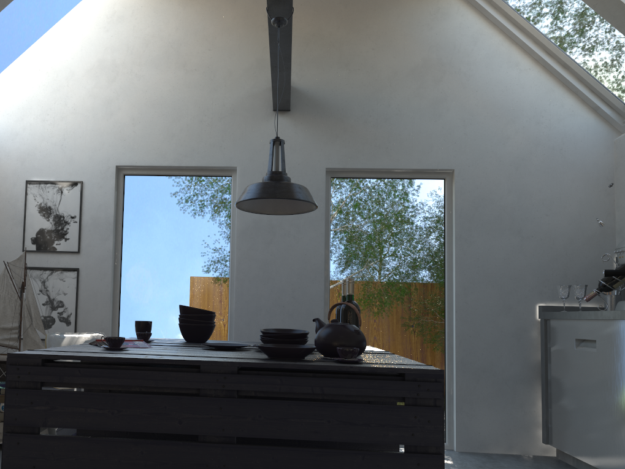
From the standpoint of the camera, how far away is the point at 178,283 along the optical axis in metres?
4.19

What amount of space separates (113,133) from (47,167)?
1.98 ft

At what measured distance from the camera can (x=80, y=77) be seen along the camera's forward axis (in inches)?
170

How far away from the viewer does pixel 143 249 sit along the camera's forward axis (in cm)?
421

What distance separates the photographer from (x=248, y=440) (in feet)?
7.75

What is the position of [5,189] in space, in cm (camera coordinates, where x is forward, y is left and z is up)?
(414, 248, 38)

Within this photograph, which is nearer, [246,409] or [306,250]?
[246,409]

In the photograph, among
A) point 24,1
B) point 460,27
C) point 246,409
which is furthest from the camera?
point 24,1

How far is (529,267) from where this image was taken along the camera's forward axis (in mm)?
4254

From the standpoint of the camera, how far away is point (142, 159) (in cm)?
423

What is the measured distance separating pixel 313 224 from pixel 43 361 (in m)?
2.69

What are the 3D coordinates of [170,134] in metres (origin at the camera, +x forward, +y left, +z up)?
(4.28, 1.13, 0.80)

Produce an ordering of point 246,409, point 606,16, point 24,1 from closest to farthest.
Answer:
point 246,409 → point 606,16 → point 24,1

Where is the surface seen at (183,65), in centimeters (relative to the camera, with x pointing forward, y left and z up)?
(437, 103, 136)

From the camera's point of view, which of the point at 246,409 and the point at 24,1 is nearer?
the point at 246,409

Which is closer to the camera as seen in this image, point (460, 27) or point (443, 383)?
point (443, 383)

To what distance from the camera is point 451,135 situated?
438cm

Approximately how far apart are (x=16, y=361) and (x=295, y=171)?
2.86m

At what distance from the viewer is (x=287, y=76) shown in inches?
147

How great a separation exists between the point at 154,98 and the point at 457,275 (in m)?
2.74

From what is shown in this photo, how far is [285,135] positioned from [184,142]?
80cm

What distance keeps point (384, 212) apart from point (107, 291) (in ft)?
7.47

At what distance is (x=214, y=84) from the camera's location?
4.36 metres
